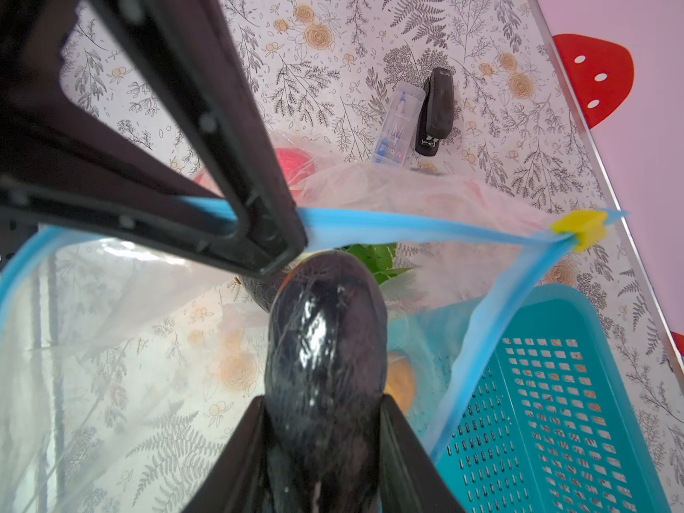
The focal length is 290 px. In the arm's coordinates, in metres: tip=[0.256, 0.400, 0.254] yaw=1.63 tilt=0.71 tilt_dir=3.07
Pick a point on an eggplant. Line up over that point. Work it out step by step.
Eggplant: at (324, 319)
Going straight down, the gripper lands at: (320, 413)
Gap right in the picture ≈ -0.002 m
Gap up in the picture ≈ 0.028 m
Picture right, in the arm's axes = (cos(yaw), sin(yaw)) = (cos(1.63), sin(1.63)) = (-0.059, 0.998)
Picture up, in the arm's axes = (-sin(yaw), cos(yaw)) = (-0.998, -0.059)
Move = gap right × picture right + gap up × picture up = -0.002 × (-0.059, 0.998) + 0.028 × (-0.998, -0.059) = (-0.028, -0.004) m
Goal = tip + move = (0.256, 0.400) + (-0.028, -0.004) = (0.228, 0.396) m
Distance to move = √((-0.028)² + (-0.004)²) = 0.028 m
Lined up before the move (within 0.02 m)? 0.028 ≥ 0.02, so no
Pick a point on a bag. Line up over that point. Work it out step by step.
Bag: at (104, 311)
Going straight down, the gripper lands at: (320, 413)
Gap right in the picture ≈ -0.213 m
Gap up in the picture ≈ 0.042 m
Picture right, in the arm's axes = (cos(yaw), sin(yaw)) = (cos(1.63), sin(1.63)) = (-0.059, 0.998)
Picture up, in the arm's axes = (-sin(yaw), cos(yaw)) = (-0.998, -0.059)
Move = gap right × picture right + gap up × picture up = -0.213 × (-0.059, 0.998) + 0.042 × (-0.998, -0.059) = (-0.029, -0.215) m
Goal = tip + move = (0.256, 0.400) + (-0.029, -0.215) = (0.227, 0.185) m
Distance to move = √((-0.029)² + (-0.215)²) = 0.217 m
Lined up before the move (within 0.02 m)? 0.217 ≥ 0.02, so no
